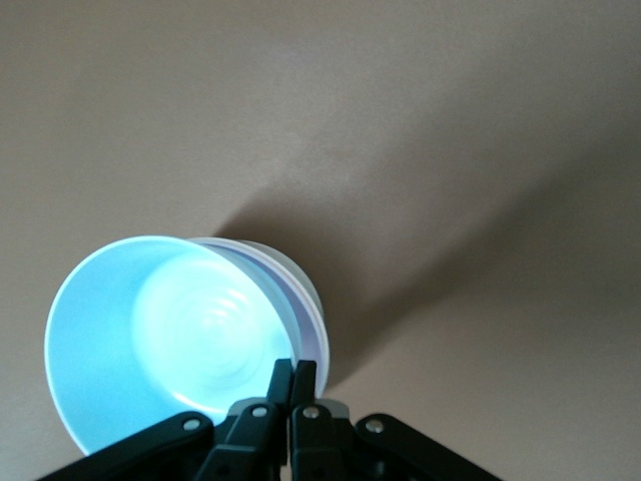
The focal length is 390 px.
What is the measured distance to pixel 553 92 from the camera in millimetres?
185

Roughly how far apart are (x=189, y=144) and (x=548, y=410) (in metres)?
0.256

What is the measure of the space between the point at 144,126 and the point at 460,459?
0.752 ft

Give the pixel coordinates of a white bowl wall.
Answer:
(289, 274)

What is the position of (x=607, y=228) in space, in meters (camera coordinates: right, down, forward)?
(0.143, -0.007, 0.192)

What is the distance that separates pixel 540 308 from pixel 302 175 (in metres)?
0.147

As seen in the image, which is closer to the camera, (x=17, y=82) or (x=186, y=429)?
(x=186, y=429)

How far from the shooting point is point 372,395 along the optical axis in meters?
0.235

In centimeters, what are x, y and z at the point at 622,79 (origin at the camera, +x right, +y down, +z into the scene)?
(13.9, -7.6, 17.9)

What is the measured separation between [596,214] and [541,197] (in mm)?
28

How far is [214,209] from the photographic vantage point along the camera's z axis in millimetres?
231

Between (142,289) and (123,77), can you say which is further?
(123,77)

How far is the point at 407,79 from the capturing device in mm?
197

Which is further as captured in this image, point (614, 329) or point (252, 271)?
point (614, 329)

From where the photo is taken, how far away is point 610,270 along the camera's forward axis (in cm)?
19.6

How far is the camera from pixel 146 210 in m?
0.240

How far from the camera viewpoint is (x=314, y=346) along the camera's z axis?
0.190 m

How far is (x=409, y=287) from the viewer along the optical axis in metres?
0.218
